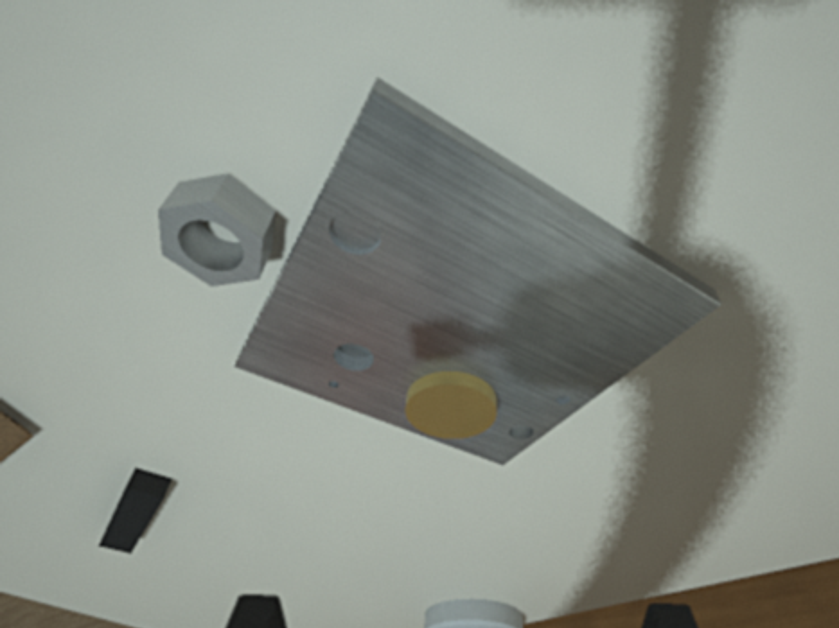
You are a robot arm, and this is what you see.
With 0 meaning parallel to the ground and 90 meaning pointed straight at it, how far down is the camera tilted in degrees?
46

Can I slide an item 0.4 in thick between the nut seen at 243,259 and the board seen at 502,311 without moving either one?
no

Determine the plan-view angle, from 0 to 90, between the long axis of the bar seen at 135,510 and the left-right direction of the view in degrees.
59

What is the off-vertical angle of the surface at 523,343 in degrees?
90

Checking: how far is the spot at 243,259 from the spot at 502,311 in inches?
3.7

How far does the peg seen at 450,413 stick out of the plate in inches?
0.3

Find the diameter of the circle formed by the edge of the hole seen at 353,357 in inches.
0.7

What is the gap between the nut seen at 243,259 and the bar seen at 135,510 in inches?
7.4

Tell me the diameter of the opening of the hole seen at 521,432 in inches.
0.5

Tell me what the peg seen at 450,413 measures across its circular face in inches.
1.6

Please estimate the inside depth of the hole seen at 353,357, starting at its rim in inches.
0.3

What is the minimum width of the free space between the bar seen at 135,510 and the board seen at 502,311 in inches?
5.4

